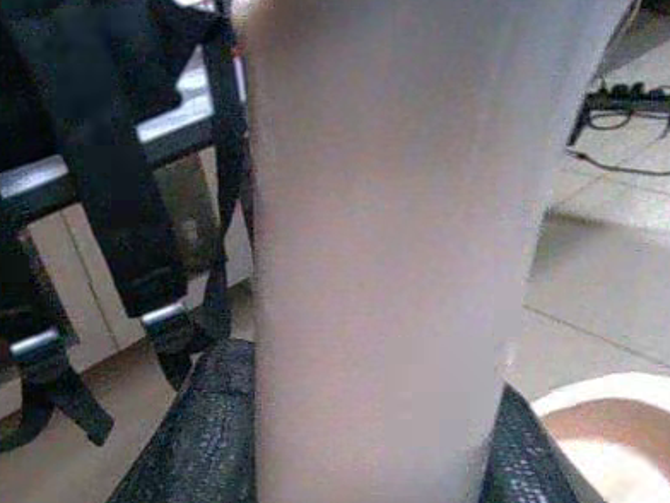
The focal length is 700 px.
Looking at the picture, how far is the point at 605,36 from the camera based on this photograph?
6.1 cm

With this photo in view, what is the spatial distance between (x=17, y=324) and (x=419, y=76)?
0.381 m

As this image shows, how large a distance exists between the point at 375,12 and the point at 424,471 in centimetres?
3.6

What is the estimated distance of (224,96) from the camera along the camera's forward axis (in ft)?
1.626

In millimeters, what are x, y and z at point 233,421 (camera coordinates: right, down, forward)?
(-10, 17, 66)

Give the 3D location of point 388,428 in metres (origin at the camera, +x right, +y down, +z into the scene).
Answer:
(0.004, 0.014, 0.054)

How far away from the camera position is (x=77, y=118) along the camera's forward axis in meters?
0.352

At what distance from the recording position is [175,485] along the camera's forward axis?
6.0cm

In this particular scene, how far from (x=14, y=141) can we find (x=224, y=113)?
14.5 centimetres

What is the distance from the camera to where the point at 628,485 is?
52.6 centimetres

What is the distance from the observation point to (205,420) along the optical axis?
66 mm

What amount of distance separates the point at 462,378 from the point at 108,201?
35.1 cm

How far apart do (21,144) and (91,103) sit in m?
0.094

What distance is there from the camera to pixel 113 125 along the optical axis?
0.363m

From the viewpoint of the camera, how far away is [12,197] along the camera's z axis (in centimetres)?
42.1

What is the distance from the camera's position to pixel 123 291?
0.407m

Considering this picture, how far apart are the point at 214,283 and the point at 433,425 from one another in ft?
1.641

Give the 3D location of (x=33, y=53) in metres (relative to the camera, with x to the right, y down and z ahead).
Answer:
(-0.145, -0.095, 0.332)
